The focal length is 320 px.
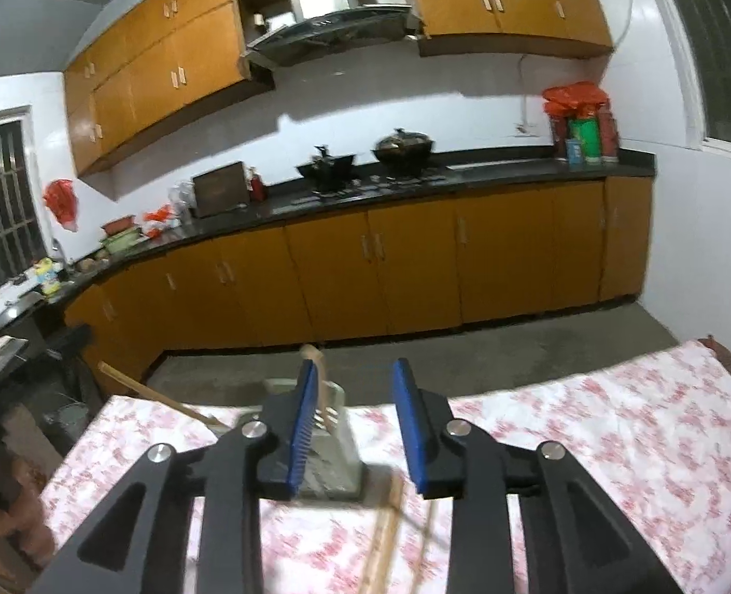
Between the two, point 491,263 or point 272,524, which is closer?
point 272,524

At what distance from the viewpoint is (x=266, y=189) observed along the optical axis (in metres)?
1.861

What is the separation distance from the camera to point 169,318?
1.716 meters

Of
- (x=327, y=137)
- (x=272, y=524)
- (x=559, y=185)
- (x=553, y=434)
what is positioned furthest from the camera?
(x=327, y=137)

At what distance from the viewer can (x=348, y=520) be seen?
0.287m

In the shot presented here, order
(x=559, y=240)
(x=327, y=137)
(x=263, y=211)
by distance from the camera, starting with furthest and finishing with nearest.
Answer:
(x=327, y=137), (x=263, y=211), (x=559, y=240)

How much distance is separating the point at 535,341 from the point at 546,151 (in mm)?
1142

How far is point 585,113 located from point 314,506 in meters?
2.011

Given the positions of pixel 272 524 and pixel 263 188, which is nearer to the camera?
pixel 272 524

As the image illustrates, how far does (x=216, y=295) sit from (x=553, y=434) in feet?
5.424

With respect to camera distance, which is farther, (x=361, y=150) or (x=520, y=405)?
(x=361, y=150)

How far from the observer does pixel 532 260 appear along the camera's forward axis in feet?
4.436

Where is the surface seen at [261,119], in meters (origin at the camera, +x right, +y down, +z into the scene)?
(-0.640, -1.098, 1.677)

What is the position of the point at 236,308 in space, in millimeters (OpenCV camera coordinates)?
(-697, 62, 1624)

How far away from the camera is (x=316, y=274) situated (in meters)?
1.491

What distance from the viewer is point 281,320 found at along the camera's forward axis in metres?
1.633

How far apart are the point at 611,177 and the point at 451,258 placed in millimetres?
932

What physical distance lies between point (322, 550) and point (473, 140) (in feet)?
6.338

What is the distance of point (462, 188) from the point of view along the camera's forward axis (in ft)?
4.082

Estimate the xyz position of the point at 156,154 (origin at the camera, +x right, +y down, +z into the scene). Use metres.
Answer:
(-1.528, -1.049, 1.802)

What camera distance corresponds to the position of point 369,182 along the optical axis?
4.874 ft

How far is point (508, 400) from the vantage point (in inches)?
15.82

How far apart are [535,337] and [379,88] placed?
1596 millimetres
